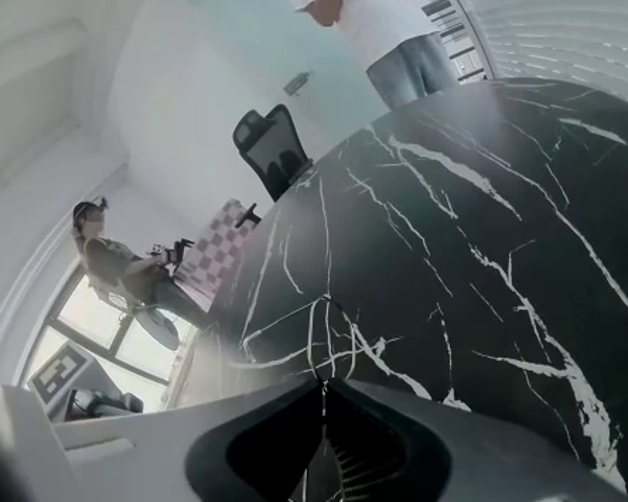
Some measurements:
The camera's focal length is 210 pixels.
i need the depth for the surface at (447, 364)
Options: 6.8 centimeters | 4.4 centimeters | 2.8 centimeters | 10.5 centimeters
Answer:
10.5 centimeters
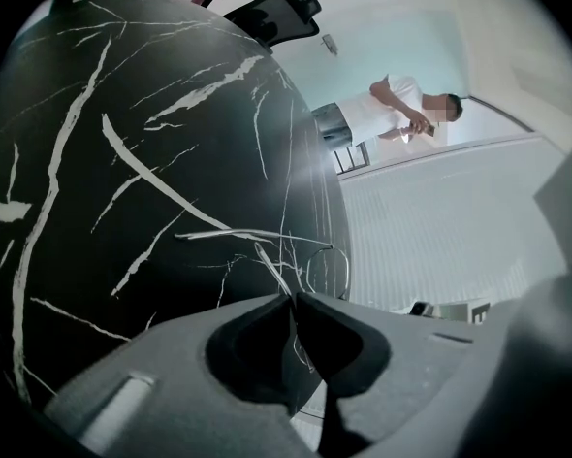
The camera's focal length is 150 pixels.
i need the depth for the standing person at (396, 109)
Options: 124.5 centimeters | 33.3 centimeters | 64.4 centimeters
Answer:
64.4 centimeters
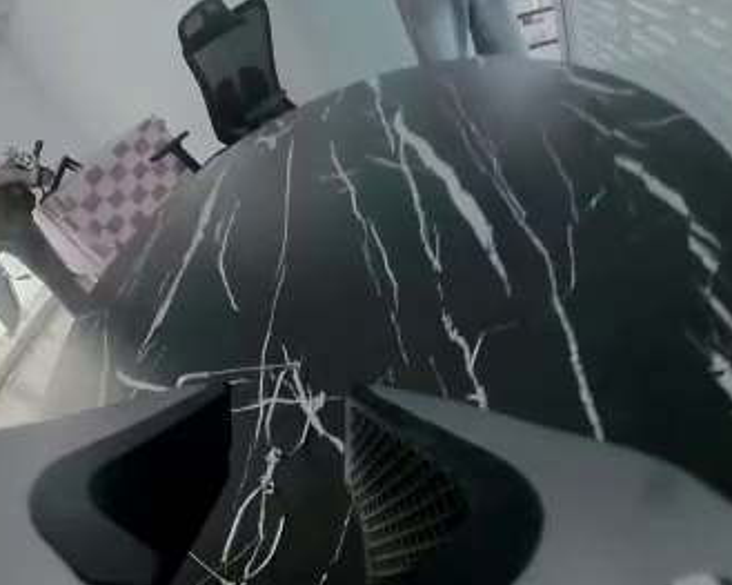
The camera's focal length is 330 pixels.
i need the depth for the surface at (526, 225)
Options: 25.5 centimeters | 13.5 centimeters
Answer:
25.5 centimeters
